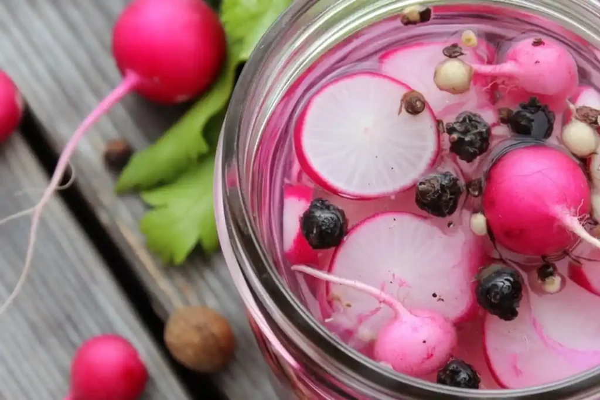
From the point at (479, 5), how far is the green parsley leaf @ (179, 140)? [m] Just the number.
0.051

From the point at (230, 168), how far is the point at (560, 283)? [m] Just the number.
0.039

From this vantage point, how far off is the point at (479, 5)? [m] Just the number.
0.143

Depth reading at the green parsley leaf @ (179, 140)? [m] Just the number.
0.168

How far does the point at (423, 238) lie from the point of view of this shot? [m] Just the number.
0.127

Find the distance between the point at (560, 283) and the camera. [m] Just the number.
0.124

